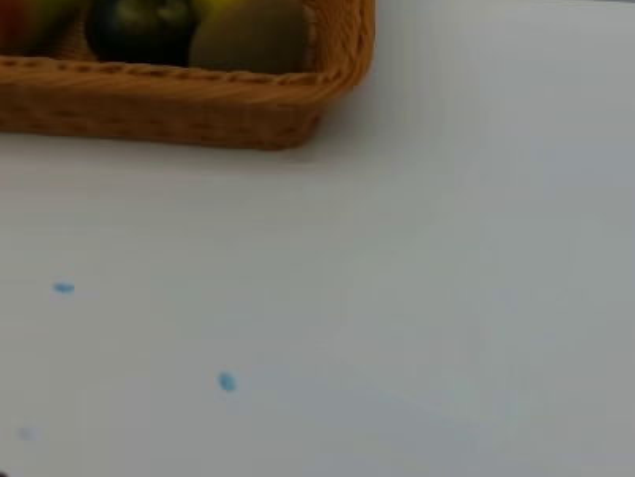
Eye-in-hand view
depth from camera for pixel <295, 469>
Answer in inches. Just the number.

17.2

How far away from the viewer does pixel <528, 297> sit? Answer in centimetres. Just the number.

51.5

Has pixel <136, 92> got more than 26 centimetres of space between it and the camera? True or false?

true

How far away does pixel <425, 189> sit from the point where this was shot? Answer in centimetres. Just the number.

57.5

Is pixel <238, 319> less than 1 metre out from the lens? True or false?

true

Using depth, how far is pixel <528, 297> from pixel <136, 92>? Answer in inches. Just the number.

9.3

